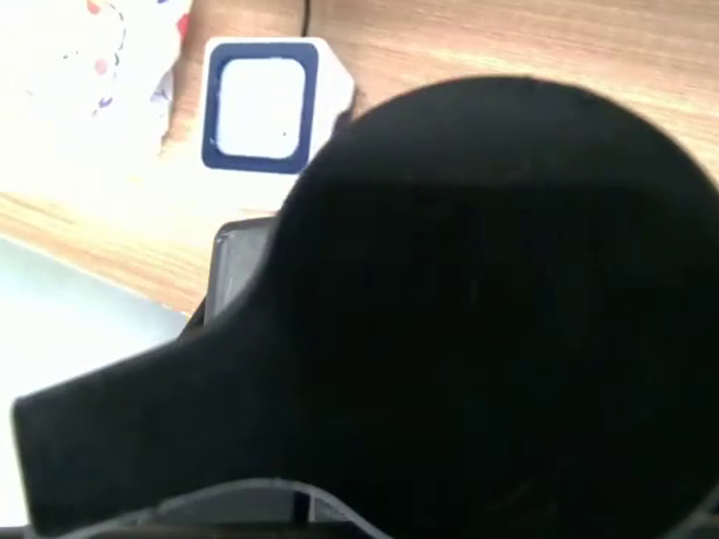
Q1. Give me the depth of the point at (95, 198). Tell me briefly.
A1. 438 millimeters.

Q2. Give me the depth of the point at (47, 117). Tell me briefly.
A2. 371 millimeters.

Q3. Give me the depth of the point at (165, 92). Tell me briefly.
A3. 408 millimeters.

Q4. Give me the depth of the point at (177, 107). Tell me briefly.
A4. 424 millimeters.

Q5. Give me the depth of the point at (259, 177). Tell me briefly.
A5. 336 millimeters.

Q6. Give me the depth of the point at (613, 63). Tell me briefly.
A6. 339 millimeters.

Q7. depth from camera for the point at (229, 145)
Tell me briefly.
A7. It's roughly 341 millimeters from the lens.

